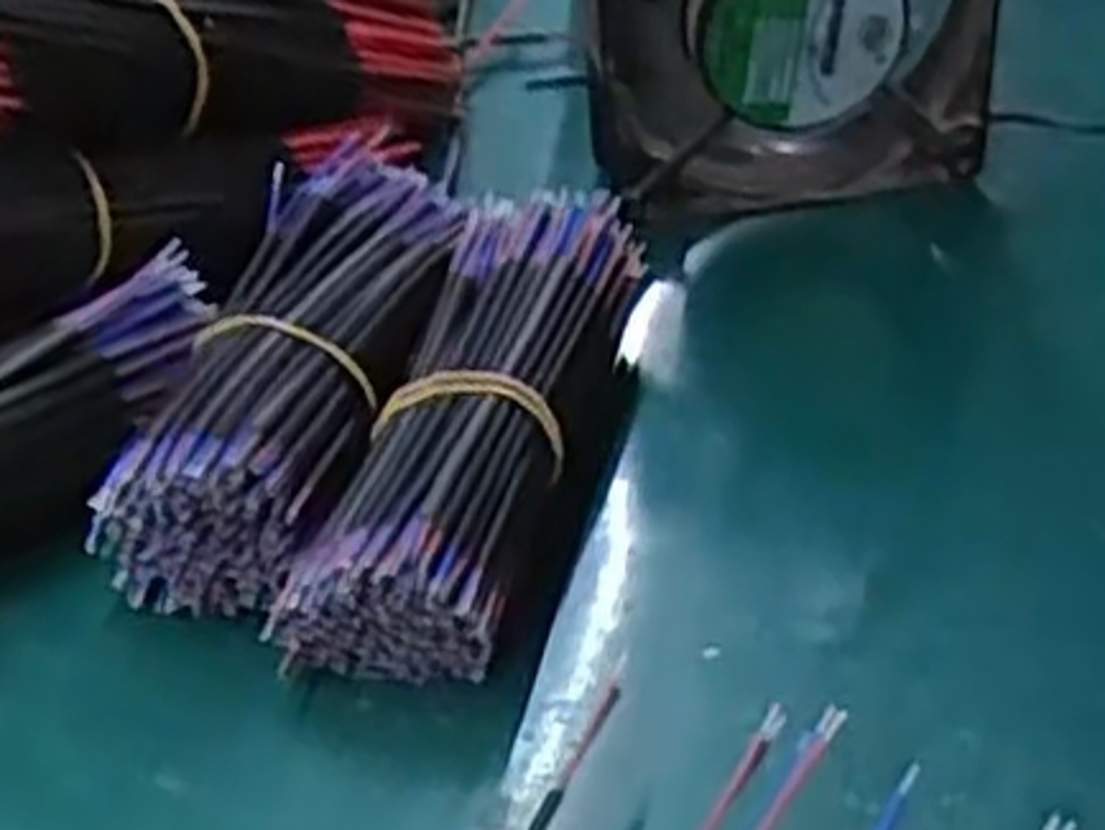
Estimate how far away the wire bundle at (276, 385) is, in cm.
45.5
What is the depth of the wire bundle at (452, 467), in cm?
43.1
